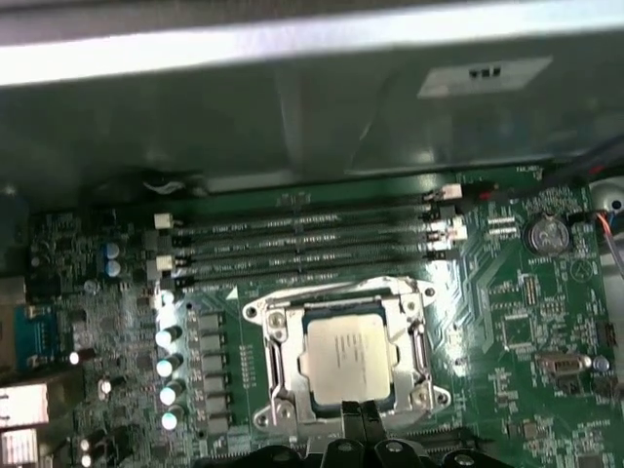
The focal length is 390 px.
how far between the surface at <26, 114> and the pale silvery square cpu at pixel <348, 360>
16.2cm
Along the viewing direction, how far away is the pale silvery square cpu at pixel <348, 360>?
19.4cm
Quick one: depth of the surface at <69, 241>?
20.2cm
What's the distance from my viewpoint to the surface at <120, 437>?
18.9cm
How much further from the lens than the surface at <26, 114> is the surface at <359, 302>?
9.8cm
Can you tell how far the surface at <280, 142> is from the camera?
14.4cm
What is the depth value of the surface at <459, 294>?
20.5cm
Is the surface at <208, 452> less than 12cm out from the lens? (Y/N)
N
